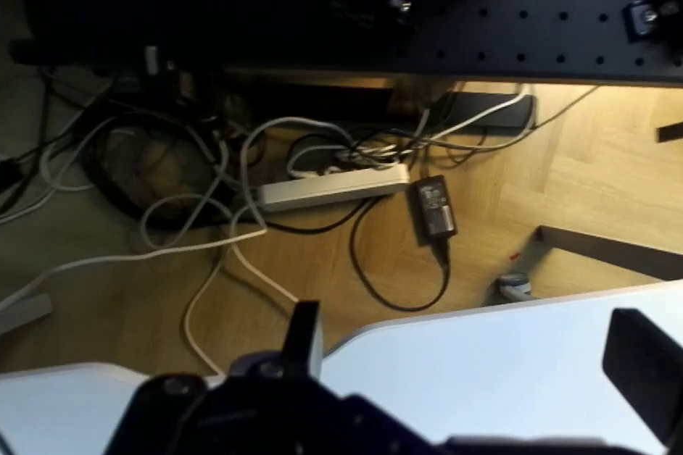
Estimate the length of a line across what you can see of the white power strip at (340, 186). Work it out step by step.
Actual span ~ 31.3 cm
Opposite edges: (259, 200), (409, 176)
Span in pixels = sqrt((409 - 259)**2 + (200 - 176)**2) = 152 px
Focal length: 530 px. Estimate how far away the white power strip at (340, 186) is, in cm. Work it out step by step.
Depth = focal length * actual span / span in pixels = 530 * 31.3 / 152 = 109.1 cm
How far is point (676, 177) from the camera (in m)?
1.208
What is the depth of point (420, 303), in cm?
121.3
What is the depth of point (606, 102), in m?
1.178
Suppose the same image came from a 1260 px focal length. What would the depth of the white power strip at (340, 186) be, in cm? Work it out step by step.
Depth = focal length * actual span / span in pixels = 1260 * 31.3 / 152 = 259.5 cm
